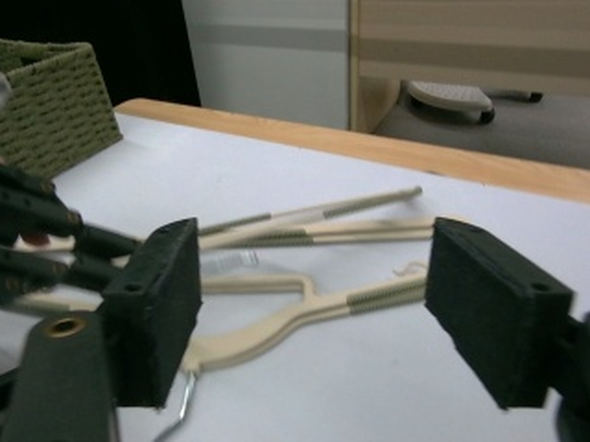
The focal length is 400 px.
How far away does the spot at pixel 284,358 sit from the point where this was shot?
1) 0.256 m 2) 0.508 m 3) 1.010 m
1)
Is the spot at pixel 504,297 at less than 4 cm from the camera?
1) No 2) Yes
1)
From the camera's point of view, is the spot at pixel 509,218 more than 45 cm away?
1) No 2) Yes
1)
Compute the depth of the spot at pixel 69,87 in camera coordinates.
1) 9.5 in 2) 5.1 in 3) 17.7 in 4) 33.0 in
3)
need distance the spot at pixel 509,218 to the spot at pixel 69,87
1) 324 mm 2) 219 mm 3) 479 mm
3)
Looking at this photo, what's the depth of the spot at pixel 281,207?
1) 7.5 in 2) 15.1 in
2)
